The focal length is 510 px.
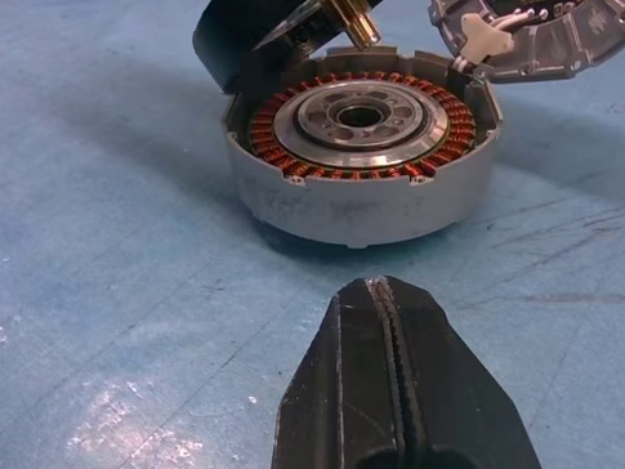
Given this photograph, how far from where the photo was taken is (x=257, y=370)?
141 millimetres

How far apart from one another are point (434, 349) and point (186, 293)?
4.17 inches

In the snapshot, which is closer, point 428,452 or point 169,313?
point 428,452

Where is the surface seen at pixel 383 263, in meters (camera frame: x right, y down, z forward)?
(0.024, 0.010, 0.169)

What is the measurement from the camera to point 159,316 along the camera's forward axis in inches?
6.17

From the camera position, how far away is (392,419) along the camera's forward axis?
0.064 m

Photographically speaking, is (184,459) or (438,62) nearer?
(184,459)

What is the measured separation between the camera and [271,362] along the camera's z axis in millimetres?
142

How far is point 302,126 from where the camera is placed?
0.176 m

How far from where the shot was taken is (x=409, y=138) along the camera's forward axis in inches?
6.71

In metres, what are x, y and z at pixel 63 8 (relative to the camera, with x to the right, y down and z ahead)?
(-0.178, -0.163, 0.370)

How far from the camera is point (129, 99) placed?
0.262 m

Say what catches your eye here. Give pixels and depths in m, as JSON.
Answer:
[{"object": "motor housing", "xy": [361, 160], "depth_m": 0.162}]

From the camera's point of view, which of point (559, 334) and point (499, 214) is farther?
point (499, 214)

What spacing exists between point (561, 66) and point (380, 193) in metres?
0.079

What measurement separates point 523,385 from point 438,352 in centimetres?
7.4

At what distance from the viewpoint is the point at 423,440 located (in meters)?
0.060

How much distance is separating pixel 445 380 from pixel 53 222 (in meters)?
0.171
